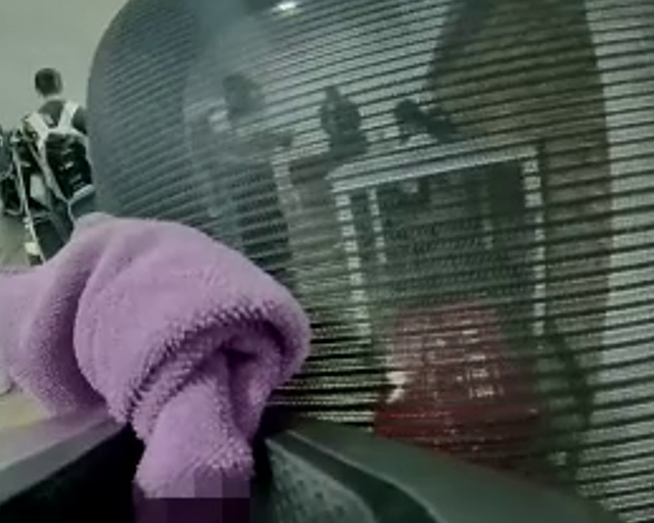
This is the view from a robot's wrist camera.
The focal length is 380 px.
[request] From where this photo was taken, how far away is the spot at pixel (238, 516)?
[reply] 8.3 centimetres.
[request] Is the spot at pixel (286, 258) more remote from the camera than the spot at pixel (296, 514)? Reply YES or NO.
[reply] YES.
[request] What's the depth of the spot at pixel (157, 400) in this frame?
[reply] 7.6 centimetres.
[request] Estimate depth: the spot at pixel (114, 274).
[reply] 9.0 centimetres.
[request] Find the depth of the spot at pixel (132, 357).
[reply] 7.7 centimetres.
[request] I want to know how far the spot at pixel (188, 468) is from the camera.
[reply] 7.2 centimetres.
[request] How far apart are the spot at pixel (114, 274) and the spot at pixel (238, 516) in real space, point to point?
[reply] 7.0 centimetres.
[request] In the actual world, the spot at pixel (188, 468) is how far from the spot at pixel (286, 258)?
[reply] 8.0 centimetres.
